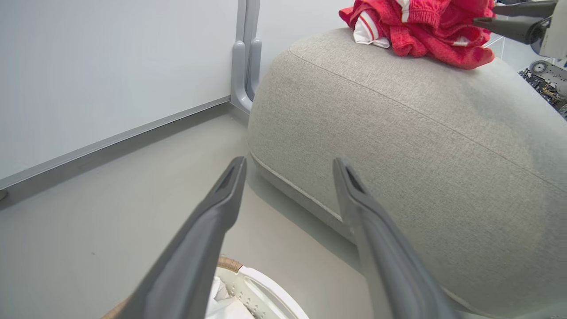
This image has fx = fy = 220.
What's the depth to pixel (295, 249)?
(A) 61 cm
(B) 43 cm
(B) 43 cm
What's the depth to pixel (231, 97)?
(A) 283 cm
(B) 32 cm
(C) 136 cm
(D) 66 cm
(D) 66 cm
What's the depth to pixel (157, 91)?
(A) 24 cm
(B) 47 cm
(B) 47 cm
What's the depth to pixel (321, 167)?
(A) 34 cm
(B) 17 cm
(A) 34 cm
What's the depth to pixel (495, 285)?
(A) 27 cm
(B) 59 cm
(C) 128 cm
(A) 27 cm
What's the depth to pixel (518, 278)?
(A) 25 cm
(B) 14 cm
(A) 25 cm
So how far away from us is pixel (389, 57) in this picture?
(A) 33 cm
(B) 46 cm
(A) 33 cm
